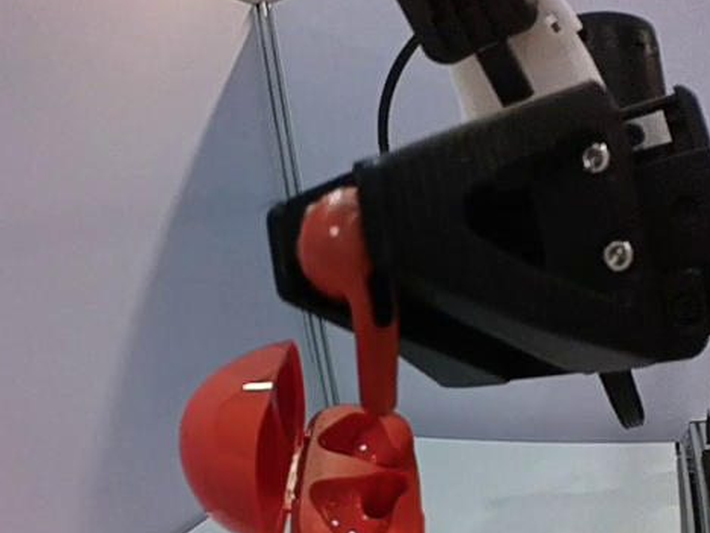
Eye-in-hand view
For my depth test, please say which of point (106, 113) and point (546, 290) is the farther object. Point (106, 113).
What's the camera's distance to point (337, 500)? ~2.9 in.
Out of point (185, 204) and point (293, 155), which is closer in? Point (185, 204).
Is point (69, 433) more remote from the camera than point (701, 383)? No.
